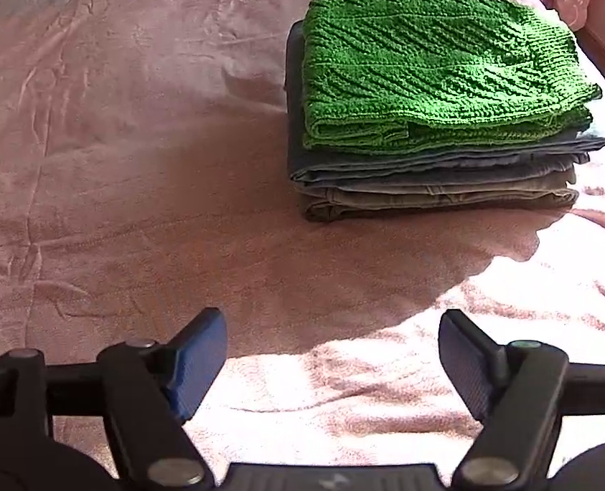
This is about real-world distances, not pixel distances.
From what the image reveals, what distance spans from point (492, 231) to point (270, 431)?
0.279 m

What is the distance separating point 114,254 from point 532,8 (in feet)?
1.726

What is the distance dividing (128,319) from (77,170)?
0.212 m

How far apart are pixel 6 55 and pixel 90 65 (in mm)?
184

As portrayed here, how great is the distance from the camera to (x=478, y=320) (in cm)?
45.5

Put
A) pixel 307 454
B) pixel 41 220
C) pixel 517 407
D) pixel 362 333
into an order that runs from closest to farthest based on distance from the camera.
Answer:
pixel 517 407 < pixel 307 454 < pixel 362 333 < pixel 41 220

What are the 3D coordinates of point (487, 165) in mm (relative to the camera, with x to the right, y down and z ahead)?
(178, -76, 492)

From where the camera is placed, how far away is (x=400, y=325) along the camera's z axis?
472 millimetres

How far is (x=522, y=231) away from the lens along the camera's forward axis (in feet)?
1.631

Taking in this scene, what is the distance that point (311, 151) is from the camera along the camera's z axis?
0.477 meters

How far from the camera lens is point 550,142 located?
1.527ft

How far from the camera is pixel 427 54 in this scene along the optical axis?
19.45 inches

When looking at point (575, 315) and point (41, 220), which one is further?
point (41, 220)

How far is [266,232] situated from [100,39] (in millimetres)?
432

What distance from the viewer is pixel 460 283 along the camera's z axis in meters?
0.478

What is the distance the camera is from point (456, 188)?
495 mm

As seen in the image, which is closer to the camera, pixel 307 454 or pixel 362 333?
pixel 307 454

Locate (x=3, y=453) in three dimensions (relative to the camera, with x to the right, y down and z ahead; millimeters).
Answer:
(-42, 30, 63)

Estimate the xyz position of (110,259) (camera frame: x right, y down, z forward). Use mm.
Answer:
(-198, 17, 532)

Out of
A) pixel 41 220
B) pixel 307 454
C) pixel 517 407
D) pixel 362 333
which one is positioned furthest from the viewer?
pixel 41 220

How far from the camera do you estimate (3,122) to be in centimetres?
64.6

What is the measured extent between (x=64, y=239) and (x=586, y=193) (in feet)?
1.847

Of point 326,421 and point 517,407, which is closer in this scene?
point 517,407
